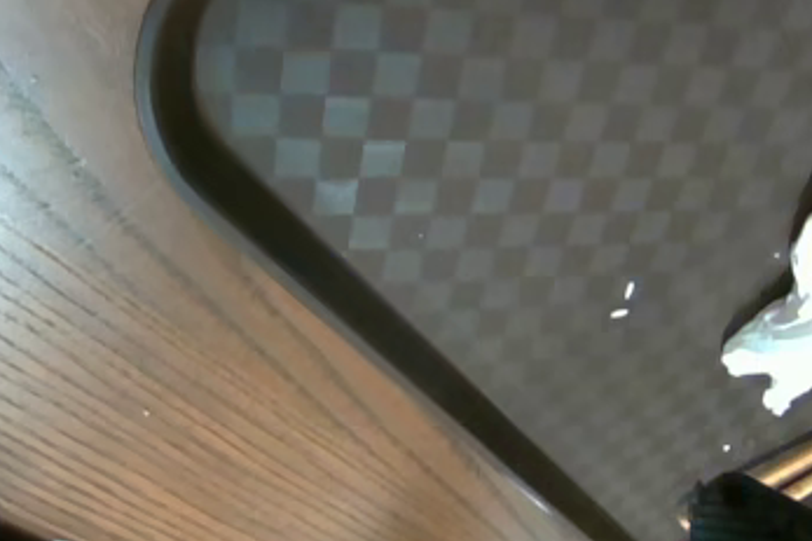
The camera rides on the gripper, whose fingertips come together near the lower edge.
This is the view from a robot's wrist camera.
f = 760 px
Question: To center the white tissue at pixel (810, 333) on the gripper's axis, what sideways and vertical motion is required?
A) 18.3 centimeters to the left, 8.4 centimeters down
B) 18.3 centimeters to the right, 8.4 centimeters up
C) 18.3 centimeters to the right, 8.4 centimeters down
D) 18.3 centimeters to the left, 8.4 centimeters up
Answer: C)

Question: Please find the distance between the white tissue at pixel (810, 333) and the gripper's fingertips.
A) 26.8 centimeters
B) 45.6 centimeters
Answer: A)

